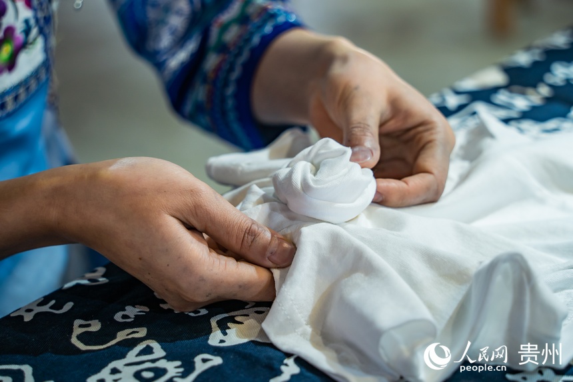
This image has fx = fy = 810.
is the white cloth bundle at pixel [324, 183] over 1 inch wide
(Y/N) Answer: Y.
